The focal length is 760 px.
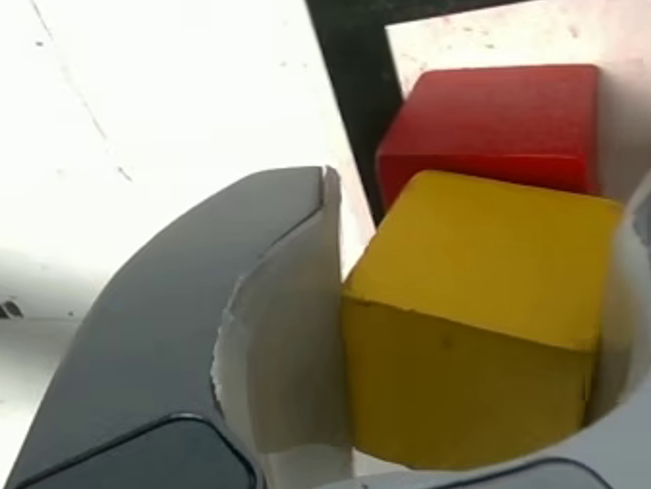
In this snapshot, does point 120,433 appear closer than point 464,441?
Yes

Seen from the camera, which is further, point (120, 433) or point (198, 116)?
point (198, 116)

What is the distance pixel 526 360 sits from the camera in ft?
0.360

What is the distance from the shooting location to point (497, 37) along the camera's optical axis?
16.9 centimetres

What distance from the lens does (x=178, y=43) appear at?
19.9 centimetres

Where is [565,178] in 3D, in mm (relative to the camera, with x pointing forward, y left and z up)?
(141, -45, 12)

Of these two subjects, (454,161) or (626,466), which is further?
(454,161)

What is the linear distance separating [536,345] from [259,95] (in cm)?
11.7

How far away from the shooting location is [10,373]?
0.331 metres

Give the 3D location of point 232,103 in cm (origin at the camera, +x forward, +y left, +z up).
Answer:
(20.5, 2.5, 3.8)

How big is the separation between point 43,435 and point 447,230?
77 mm

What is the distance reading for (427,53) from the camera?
0.177m

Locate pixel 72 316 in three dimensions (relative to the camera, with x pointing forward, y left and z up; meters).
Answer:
(0.289, 0.097, -0.027)

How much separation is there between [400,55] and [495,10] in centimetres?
2.5

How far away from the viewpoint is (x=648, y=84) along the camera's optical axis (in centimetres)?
16.4

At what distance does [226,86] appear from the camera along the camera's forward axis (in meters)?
0.202

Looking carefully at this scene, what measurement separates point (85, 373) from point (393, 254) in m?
0.060

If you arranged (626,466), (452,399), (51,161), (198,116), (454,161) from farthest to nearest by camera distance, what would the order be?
(51,161) → (198,116) → (454,161) → (452,399) → (626,466)

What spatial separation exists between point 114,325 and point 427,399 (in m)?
0.055

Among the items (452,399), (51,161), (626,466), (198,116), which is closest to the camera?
(626,466)

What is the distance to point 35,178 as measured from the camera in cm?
24.9

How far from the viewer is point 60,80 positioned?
0.220 meters
